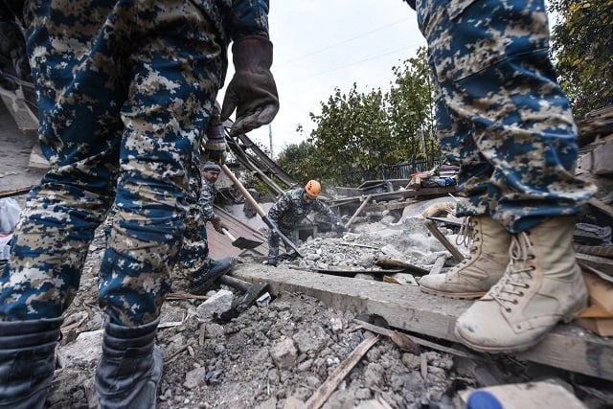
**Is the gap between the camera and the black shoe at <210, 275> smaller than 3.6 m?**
yes

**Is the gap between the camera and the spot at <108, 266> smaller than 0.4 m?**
no

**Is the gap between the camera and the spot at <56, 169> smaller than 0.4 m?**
no

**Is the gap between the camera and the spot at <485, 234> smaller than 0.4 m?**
no

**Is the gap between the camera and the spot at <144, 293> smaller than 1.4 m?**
yes

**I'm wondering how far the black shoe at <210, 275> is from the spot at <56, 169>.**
82.1 cm

